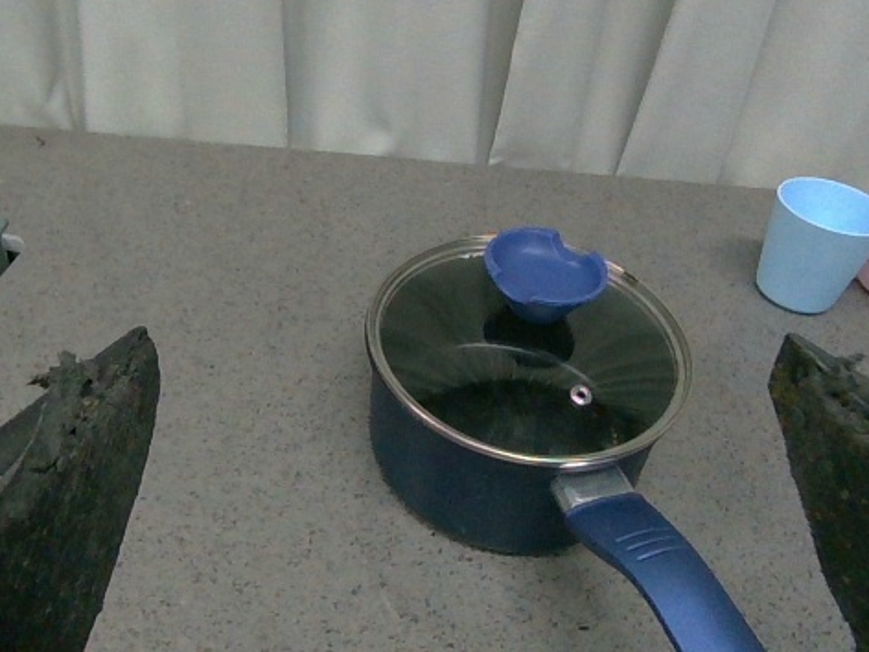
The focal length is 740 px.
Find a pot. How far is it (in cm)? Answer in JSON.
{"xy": [529, 459], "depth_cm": 31.9}
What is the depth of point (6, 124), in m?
0.735
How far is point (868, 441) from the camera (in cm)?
8.0
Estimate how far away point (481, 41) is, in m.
0.644
